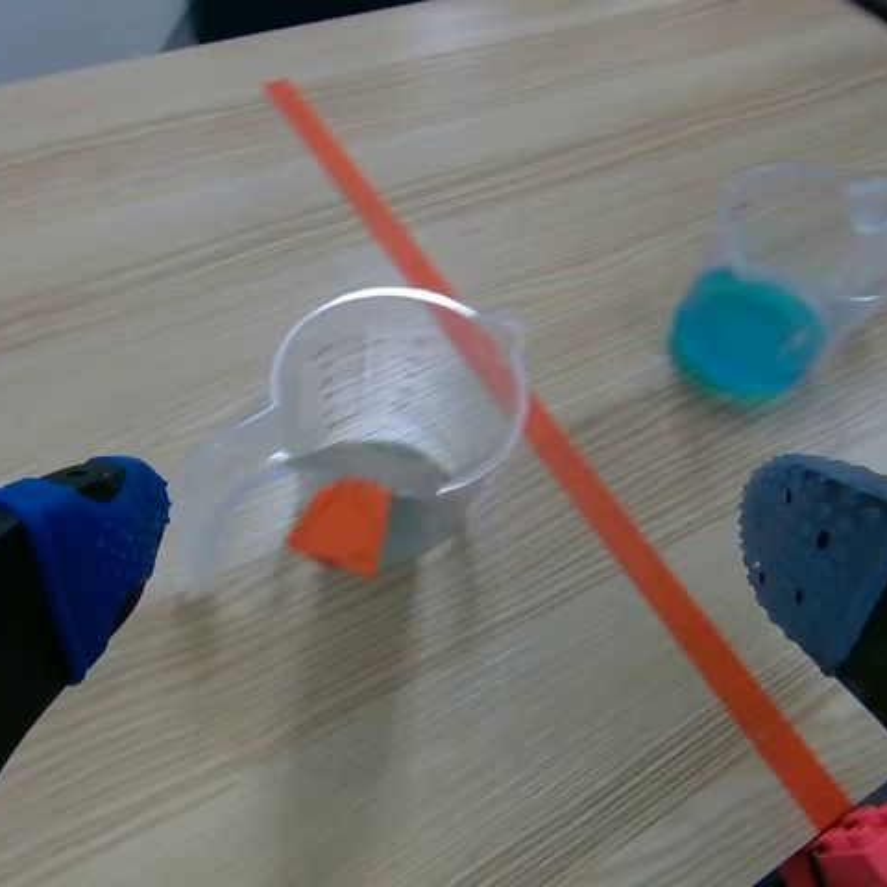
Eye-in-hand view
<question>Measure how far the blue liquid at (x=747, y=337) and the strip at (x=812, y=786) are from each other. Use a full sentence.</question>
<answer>From the blue liquid at (x=747, y=337) to the strip at (x=812, y=786) it is 8.0 inches.</answer>
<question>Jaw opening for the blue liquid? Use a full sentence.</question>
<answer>To fit around the blue liquid, the fingers should spread 2.8 inches.</answer>
